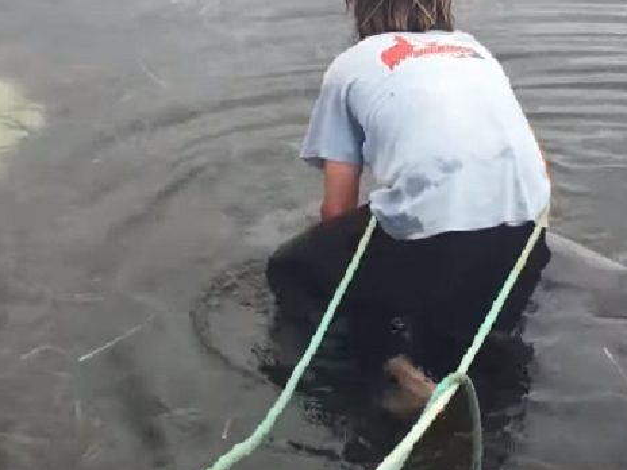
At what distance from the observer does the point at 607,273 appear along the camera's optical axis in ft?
15.1

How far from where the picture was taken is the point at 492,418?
4.24 metres

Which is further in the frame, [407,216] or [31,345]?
[31,345]

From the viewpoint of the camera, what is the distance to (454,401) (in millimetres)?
4352

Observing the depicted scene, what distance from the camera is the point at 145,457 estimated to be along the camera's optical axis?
13.8 feet

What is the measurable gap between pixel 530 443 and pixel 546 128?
3059 millimetres

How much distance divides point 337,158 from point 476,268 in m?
0.66

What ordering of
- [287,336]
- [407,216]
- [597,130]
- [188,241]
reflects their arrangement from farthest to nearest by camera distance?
[597,130]
[188,241]
[287,336]
[407,216]

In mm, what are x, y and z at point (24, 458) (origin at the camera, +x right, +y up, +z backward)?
(-976, -758, -4221)

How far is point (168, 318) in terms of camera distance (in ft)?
16.5

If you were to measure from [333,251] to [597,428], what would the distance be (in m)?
1.14

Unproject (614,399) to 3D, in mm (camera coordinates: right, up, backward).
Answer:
(1024, -560, -4134)

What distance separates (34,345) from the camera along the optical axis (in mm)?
4874

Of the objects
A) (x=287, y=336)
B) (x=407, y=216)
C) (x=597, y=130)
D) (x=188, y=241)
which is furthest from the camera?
(x=597, y=130)

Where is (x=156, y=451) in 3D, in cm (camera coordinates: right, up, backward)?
(-54, -74, -423)

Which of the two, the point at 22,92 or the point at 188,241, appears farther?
the point at 22,92

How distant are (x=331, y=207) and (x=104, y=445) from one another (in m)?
1.16

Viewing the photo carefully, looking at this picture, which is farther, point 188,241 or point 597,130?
point 597,130

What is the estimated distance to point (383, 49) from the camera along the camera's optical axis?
4218 mm

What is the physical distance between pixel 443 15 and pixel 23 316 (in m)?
2.10

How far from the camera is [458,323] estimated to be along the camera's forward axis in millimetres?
4235

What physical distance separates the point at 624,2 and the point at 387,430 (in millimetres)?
5271

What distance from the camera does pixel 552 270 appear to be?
4641mm
